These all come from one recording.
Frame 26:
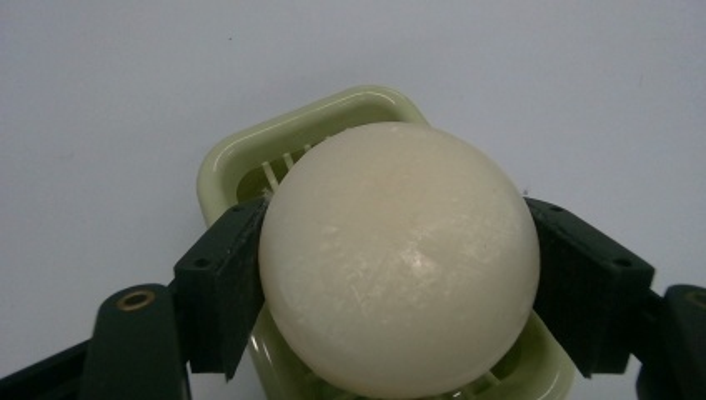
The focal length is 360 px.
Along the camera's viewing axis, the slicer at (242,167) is 0.133 metres out.
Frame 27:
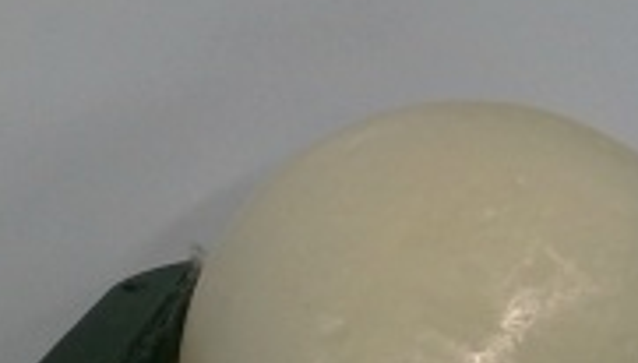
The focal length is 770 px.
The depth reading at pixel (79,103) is 0.142 metres.
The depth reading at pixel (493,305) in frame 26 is 0.069 metres.
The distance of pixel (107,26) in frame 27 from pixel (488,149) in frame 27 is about 0.095 metres.
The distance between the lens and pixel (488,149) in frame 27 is 0.081 metres.
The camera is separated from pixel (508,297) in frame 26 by 0.071 metres.
